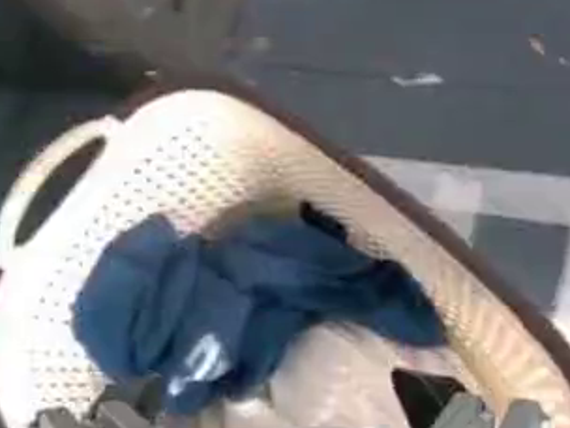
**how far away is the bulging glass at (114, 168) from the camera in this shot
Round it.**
The camera can't see the bulging glass from here.

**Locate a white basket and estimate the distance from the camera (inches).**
(122, 173), 17 inches

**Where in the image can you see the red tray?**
I don't see the red tray anywhere in the frame.

